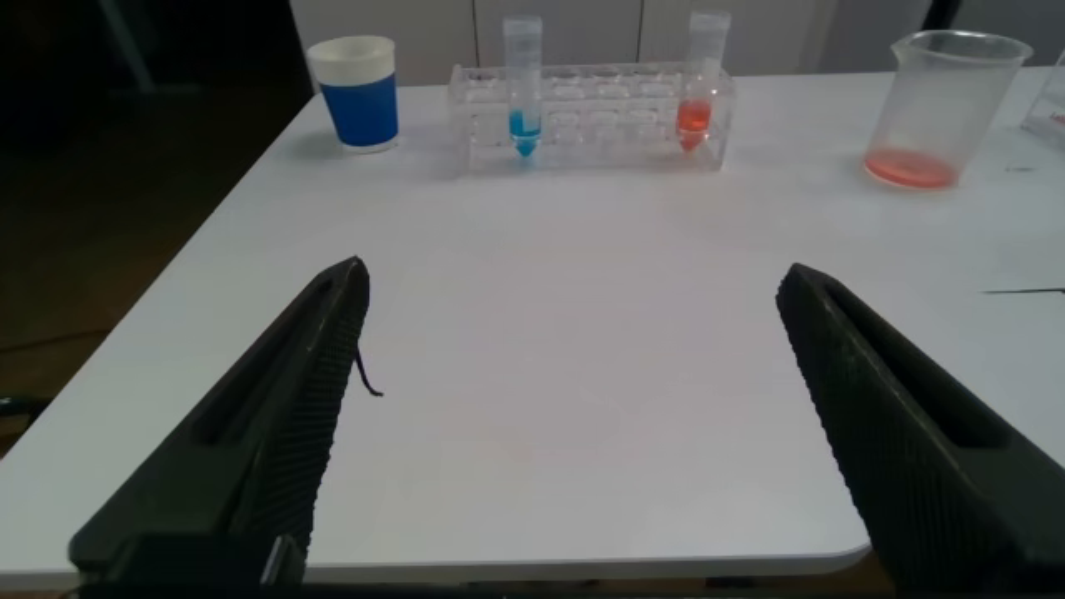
### Where along the depth axis is the blue paper cup near (x=353, y=60), counting from the camera?
(A) 18 in
(B) 34 in
A

### What is the true length of the blue paper cup near (x=353, y=60), not its size in pixels?
(A) 4 in
(B) 2 in
(C) 8 in
A

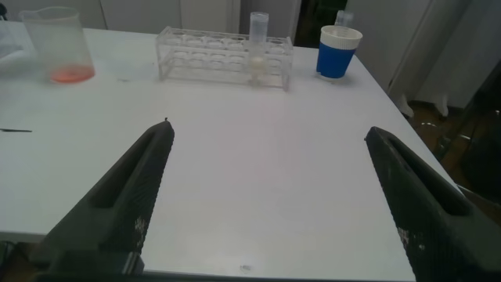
### Where along the depth axis is the cup near (x=340, y=37), counting from the camera?
(A) 37 in
(B) 18 in
(C) 75 in
B

### What is the true length of the cup near (x=340, y=37), not its size in pixels?
(A) 4 in
(B) 8 in
A

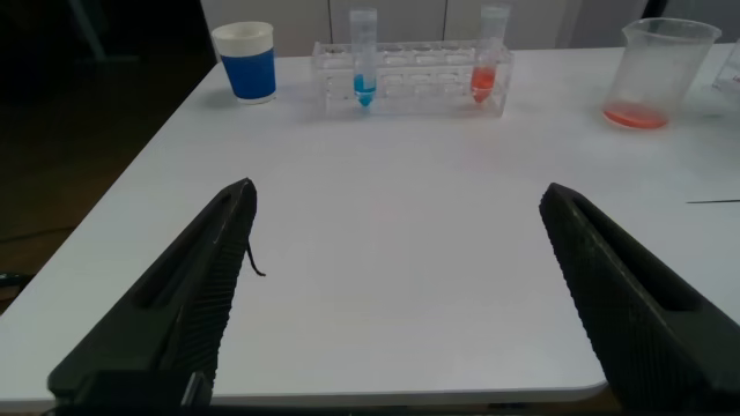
### Where along the depth axis is the cup near (x=243, y=39), counting from the camera?
(A) 31 in
(B) 92 in
(C) 54 in
(D) 18 in
D

